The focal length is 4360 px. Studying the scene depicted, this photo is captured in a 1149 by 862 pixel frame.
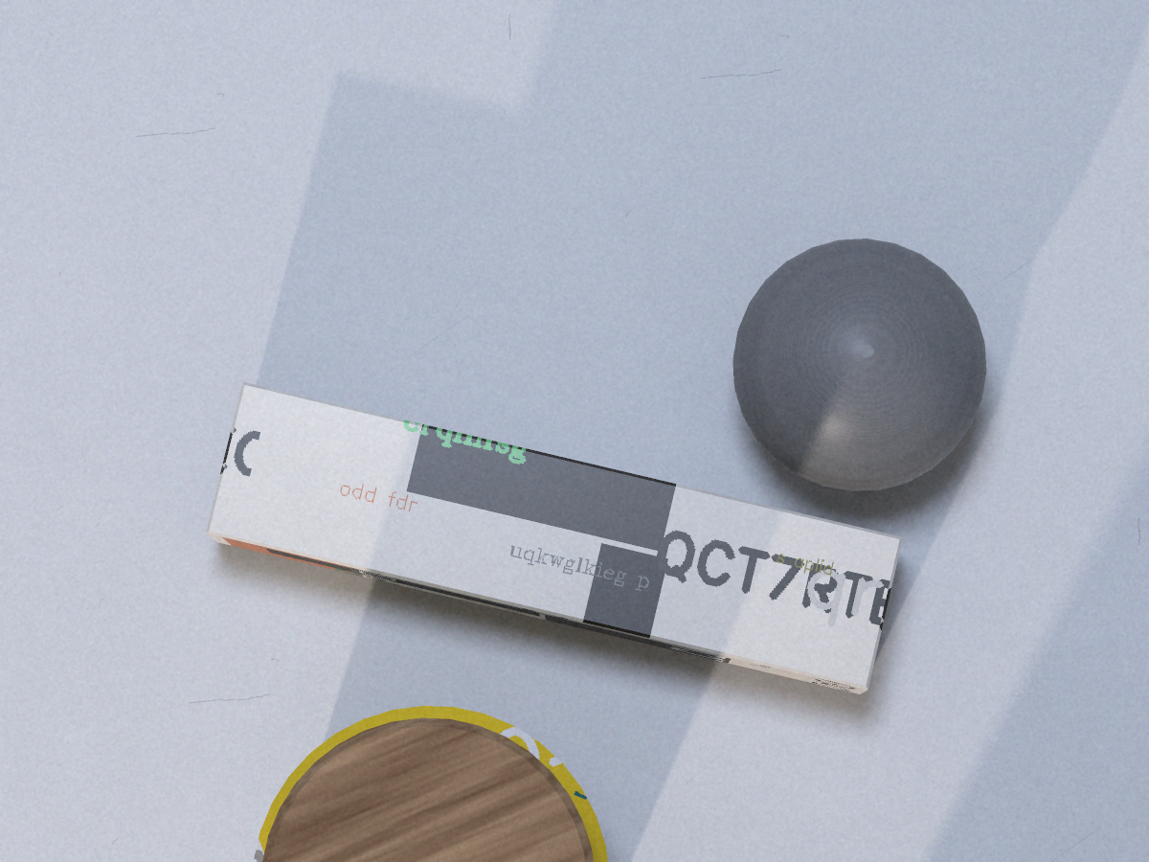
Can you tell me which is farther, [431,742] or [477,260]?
[477,260]

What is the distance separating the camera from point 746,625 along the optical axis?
114.1 cm

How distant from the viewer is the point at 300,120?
3.907 ft

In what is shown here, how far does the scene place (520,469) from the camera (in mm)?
1145

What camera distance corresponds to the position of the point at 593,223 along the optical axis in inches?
46.76

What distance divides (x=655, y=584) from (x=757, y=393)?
0.057 meters

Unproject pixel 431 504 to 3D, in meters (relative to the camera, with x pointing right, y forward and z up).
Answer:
(-0.038, 1.144, -0.019)

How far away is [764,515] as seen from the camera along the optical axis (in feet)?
3.752

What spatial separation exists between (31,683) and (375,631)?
9.4 cm

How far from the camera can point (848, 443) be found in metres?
1.124

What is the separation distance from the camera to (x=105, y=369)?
3.887ft

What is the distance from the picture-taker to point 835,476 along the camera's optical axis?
113.6 cm

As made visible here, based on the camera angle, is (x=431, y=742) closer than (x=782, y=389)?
Yes

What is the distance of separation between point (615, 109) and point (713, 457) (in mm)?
99

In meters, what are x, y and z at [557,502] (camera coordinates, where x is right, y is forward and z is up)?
(-0.004, 1.144, -0.019)

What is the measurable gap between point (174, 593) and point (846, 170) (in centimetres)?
21.6
